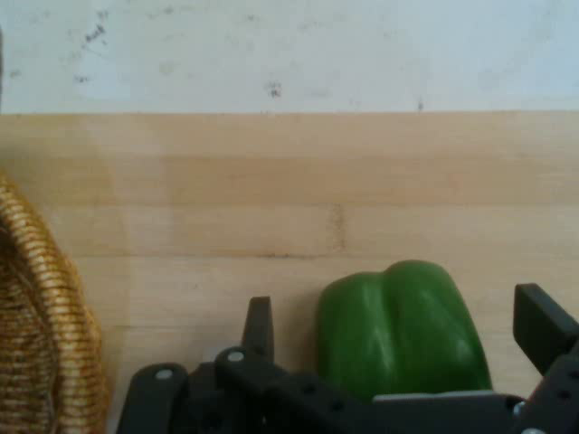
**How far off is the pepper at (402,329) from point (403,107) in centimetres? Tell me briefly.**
distance from point (403,107) to the pepper at (402,329) is roughly 12.4 centimetres

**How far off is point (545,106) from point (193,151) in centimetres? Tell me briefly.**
distance from point (193,151) to point (545,106) is roughly 17.0 centimetres

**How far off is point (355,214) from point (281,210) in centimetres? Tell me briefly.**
distance from point (281,210) to point (355,214) is roughly 3.5 centimetres

